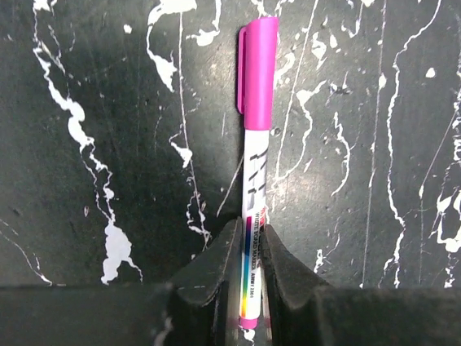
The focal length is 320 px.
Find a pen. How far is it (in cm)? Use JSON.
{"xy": [257, 36], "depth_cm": 11.6}
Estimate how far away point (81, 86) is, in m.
0.118
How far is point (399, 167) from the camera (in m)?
0.165
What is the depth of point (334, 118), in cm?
14.8
